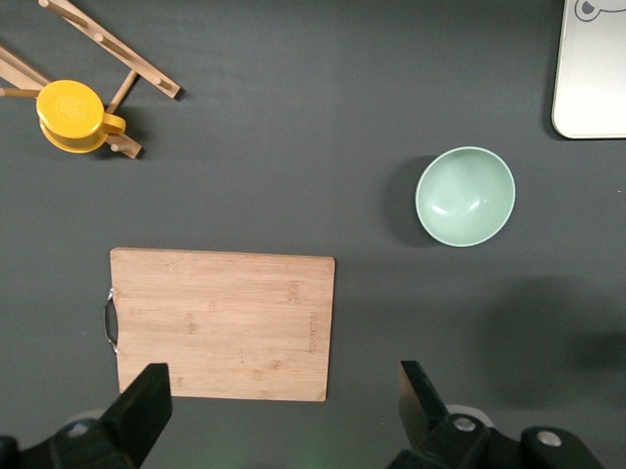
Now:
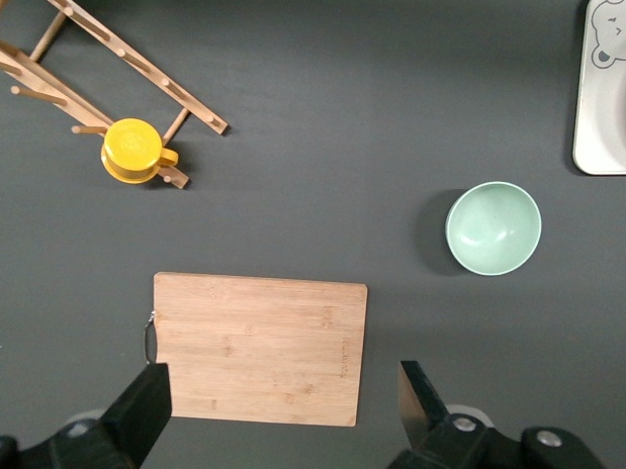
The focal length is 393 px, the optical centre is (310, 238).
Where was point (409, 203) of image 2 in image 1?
[377, 171]
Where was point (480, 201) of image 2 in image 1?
[452, 168]
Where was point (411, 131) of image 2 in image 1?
[379, 93]
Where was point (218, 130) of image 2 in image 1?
[170, 94]
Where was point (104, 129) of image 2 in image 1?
[38, 93]
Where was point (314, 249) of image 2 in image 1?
[278, 221]
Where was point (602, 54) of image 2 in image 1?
[586, 5]
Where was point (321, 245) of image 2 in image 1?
[285, 216]
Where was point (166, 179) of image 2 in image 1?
[113, 148]
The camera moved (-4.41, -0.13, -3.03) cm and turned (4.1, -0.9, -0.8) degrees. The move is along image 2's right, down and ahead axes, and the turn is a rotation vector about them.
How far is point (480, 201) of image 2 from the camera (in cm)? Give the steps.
In image 1: (452, 168)
Lens distortion: small
Corrected for the turn = (452, 168) rotated by (-4.1, 0.9, 0.8) degrees = (458, 198)
Parallax in x = 458 - 480 = -22 px
Pixels from centre = 458 - 310 = 148 px
Depth = (focal length * move right - pixels from centre * move ahead) / parallax = (393 * (-4.41) - 148 * (-3.03)) / (-22) = (-1733.13 - (-448.44)) / (-22) = -1284.69 / (-22) = 58.4 cm
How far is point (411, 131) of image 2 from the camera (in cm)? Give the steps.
In image 1: (379, 93)
Lens distortion: small
Corrected for the turn = (379, 93) rotated by (-4.1, 0.9, 0.8) degrees = (385, 125)
Parallax in x = 385 - 411 = -26 px
Pixels from centre = 385 - 310 = 75 px
Depth = (focal length * move right - pixels from centre * move ahead) / parallax = (393 * (-4.41) - 75 * (-3.03)) / (-26) = (-1733.13 - (-227.25)) / (-26) = -1505.88 / (-26) = 57.9 cm
